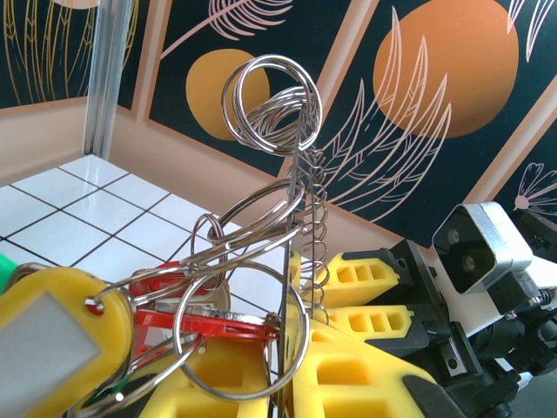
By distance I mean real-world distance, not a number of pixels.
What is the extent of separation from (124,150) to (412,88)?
24.52 inches

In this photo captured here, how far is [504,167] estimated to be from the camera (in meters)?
0.620

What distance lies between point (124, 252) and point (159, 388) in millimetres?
532

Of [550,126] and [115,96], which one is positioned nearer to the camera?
[550,126]

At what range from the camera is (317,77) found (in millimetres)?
633

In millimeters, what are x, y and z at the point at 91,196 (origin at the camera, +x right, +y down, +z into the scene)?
(-339, -27, 626)

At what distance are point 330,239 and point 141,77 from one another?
527mm

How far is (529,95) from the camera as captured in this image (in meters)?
0.565

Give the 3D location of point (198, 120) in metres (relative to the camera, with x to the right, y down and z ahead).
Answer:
(-0.164, -0.190, 0.722)

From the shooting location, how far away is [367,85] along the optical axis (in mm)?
618

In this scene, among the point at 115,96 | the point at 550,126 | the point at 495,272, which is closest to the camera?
the point at 495,272

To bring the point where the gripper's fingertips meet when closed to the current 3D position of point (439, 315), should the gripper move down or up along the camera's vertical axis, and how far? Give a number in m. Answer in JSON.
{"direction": "down", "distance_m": 0.030}

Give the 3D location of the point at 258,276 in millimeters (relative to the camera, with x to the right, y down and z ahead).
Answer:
(-32, 118, 619)

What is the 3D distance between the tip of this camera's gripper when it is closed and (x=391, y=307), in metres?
0.133

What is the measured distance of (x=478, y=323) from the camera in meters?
0.205

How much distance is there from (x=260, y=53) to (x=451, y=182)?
0.435m

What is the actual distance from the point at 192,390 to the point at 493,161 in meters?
0.703

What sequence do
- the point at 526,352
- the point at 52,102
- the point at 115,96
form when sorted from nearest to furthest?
the point at 526,352
the point at 52,102
the point at 115,96

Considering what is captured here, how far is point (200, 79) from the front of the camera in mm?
686

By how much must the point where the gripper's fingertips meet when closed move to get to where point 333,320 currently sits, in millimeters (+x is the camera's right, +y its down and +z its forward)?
(31, 28, 104)

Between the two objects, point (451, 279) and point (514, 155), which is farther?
point (514, 155)

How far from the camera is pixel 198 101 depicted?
0.706 meters

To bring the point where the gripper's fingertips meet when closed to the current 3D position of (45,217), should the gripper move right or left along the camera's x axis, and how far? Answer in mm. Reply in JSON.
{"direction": "left", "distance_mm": 367}

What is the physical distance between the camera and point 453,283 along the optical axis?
0.207 m

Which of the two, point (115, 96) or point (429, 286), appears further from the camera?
point (115, 96)

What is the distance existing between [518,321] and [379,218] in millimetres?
444

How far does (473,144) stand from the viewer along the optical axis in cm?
61.7
